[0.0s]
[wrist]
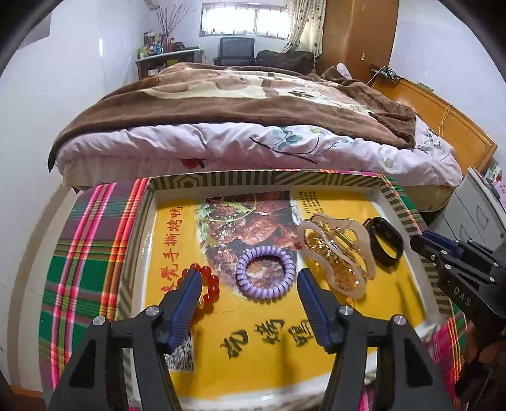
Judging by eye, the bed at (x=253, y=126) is 48.2 cm from the camera.
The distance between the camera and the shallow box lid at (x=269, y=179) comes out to 23.2 cm.
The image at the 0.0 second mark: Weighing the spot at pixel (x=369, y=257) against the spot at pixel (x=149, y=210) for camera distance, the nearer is the spot at pixel (x=369, y=257).
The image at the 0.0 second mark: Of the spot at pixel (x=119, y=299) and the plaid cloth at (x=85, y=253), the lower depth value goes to the spot at pixel (x=119, y=299).
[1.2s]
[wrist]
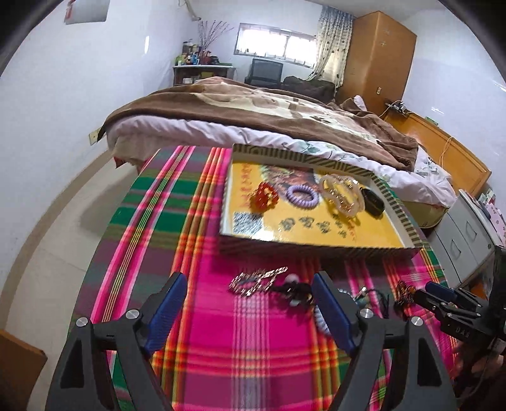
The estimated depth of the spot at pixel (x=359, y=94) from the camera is 160.0 cm.
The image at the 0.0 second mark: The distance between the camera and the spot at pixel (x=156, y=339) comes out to 6.1 cm.
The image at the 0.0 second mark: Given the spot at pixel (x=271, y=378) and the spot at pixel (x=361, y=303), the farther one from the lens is the spot at pixel (x=361, y=303).
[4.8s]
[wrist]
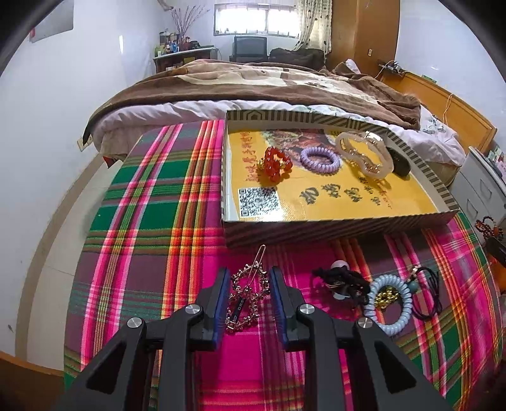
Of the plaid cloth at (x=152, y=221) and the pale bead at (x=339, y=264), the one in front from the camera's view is the pale bead.
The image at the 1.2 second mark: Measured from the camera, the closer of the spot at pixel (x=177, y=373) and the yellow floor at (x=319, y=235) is the spot at pixel (x=177, y=373).
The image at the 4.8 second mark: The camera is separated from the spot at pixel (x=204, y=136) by 28.4 cm.
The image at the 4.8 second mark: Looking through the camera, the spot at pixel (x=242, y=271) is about 14.3 cm away.
